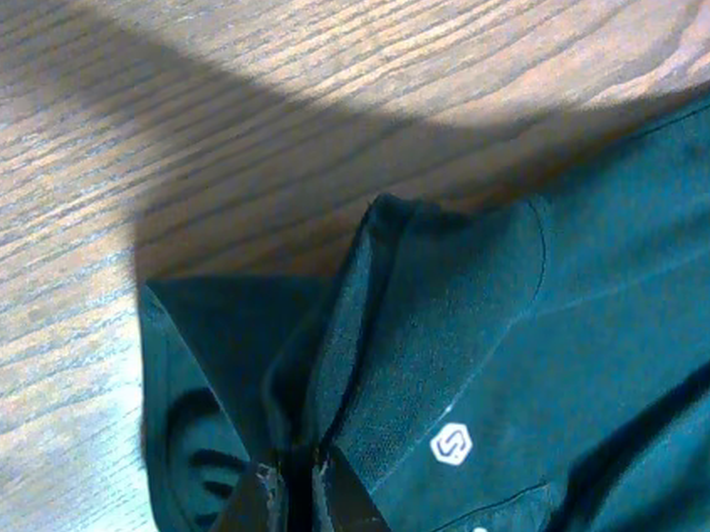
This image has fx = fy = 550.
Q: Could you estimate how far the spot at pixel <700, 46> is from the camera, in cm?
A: 33.6 cm
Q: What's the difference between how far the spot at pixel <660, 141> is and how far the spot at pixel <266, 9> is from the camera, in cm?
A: 6.3 cm
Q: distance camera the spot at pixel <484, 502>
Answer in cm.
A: 29.6 cm
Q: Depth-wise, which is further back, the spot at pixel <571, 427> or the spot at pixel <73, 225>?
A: the spot at pixel <571, 427>
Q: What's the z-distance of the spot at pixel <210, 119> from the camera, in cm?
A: 24.3 cm
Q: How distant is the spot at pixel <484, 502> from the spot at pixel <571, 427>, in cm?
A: 6.4 cm
